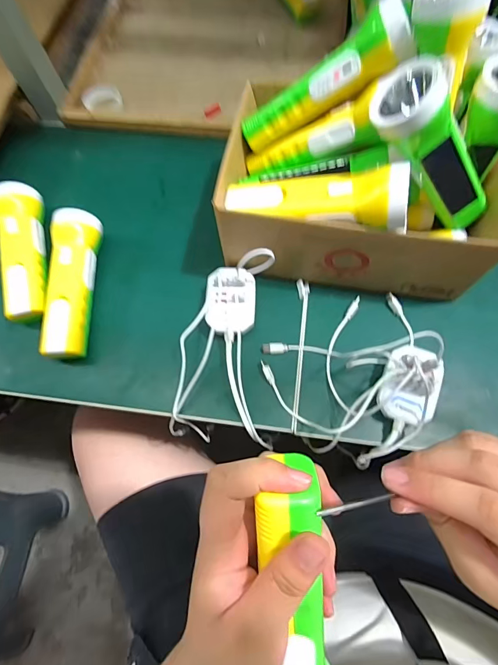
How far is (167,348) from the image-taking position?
1.343 ft

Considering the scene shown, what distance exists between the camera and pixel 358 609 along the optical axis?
0.32m

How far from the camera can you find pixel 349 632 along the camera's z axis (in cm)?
31.0

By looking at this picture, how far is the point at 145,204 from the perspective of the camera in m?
0.48

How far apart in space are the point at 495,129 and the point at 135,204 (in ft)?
1.33

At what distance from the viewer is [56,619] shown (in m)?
0.94

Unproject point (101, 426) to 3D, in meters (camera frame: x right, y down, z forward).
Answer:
(-0.210, 0.133, 0.512)

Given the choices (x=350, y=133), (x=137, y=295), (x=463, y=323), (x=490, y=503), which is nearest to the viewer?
(x=490, y=503)

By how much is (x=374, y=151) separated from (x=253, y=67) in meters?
0.35

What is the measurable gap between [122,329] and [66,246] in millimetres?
111

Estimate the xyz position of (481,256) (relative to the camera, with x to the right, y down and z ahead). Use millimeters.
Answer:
(214, -70, 327)

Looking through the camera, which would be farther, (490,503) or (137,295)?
(137,295)

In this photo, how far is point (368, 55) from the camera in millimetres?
301

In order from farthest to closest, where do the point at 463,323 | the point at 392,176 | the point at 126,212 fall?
the point at 126,212 > the point at 463,323 > the point at 392,176

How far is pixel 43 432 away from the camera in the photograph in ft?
3.73

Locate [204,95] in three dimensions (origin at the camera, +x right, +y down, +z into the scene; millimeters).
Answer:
(-67, -355, 541)

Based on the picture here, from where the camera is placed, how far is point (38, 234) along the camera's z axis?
1.441 feet

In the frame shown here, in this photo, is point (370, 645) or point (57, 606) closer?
point (370, 645)

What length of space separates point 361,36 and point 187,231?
26.6cm

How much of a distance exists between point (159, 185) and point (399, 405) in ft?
1.33

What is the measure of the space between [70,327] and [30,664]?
42.28 inches

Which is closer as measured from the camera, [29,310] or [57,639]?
[29,310]

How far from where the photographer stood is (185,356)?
1.239ft
